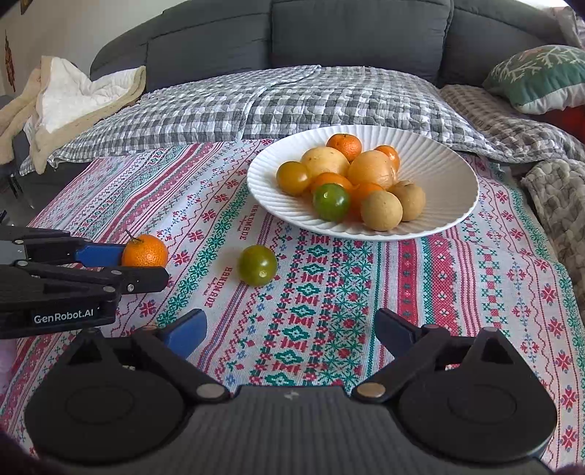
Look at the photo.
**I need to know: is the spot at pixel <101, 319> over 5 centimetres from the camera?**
Yes

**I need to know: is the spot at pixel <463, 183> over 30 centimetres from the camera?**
No

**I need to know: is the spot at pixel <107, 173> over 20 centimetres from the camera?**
Yes

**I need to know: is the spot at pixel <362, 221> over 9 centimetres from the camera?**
Yes

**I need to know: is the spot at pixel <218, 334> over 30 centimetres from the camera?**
No

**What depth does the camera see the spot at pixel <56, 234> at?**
15.0 centimetres

